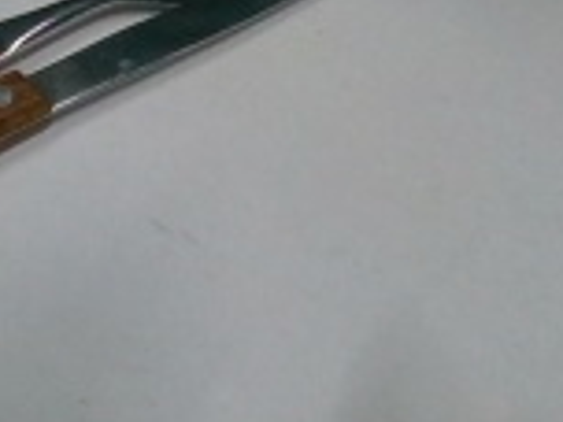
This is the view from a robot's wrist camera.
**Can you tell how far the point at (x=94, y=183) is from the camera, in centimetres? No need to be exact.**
17 cm

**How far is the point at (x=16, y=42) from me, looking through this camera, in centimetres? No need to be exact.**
18 cm

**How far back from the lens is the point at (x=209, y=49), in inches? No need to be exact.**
8 in

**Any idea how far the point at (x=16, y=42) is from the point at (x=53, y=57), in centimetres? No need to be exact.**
1 cm

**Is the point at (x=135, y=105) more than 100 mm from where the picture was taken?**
yes

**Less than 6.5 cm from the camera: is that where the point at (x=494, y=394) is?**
no

